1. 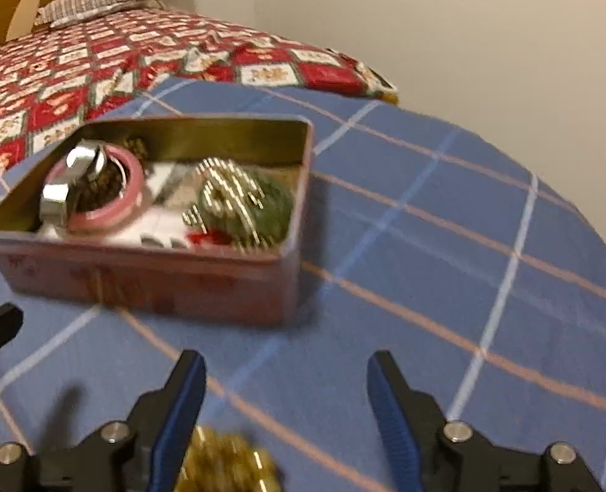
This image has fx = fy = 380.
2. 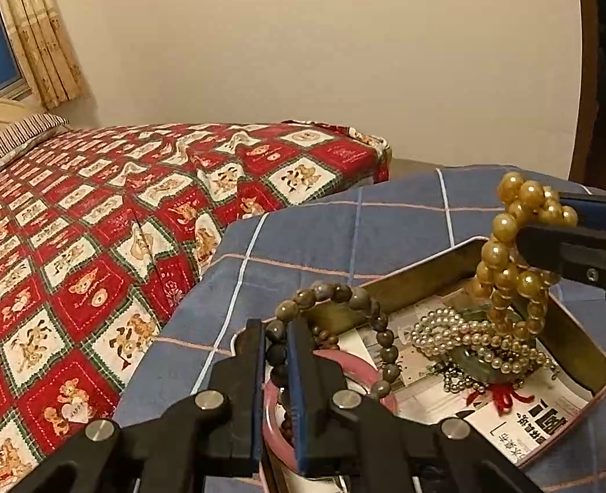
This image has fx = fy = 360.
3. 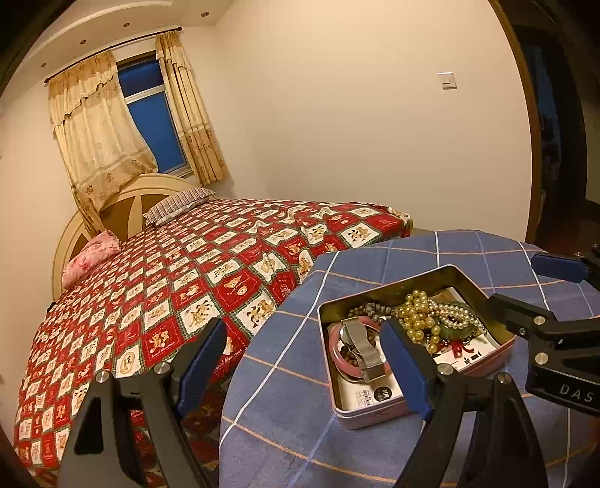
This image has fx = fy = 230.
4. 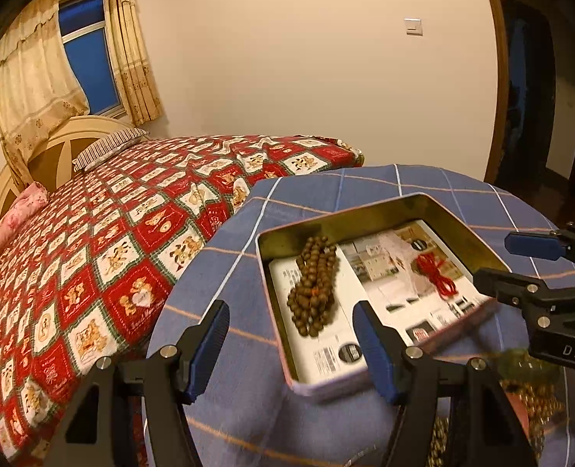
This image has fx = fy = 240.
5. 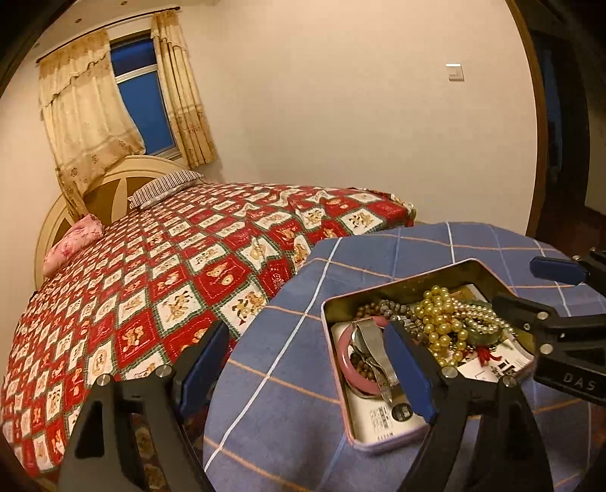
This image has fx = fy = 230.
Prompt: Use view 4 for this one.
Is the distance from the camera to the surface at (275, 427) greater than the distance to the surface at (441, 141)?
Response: No

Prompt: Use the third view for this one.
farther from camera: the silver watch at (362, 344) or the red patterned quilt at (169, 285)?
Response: red patterned quilt

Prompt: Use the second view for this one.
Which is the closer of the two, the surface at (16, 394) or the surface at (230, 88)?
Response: surface at (16, 394)

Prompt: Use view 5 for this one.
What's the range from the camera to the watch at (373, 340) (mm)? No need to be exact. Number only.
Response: 179

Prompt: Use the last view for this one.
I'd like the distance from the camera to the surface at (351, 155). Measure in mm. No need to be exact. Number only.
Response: 1470

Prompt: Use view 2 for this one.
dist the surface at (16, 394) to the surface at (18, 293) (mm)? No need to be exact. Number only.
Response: 169

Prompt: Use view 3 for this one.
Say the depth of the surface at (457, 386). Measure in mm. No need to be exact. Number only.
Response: 59

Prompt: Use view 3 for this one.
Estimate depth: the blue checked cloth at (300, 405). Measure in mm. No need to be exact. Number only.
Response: 207

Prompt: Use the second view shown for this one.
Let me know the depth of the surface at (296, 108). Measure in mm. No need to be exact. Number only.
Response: 1580

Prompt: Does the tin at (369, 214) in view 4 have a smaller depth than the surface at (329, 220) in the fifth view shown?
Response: Yes

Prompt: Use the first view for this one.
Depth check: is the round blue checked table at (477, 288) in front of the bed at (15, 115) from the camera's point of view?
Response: Yes

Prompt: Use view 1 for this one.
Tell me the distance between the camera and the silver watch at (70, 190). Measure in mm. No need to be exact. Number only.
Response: 205

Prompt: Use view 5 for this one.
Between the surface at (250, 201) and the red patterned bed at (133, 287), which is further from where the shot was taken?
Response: surface at (250, 201)

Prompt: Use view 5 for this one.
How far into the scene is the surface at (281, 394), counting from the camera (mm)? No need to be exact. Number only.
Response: 190

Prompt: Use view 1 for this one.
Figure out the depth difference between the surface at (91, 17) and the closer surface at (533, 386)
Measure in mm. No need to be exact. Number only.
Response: 1181

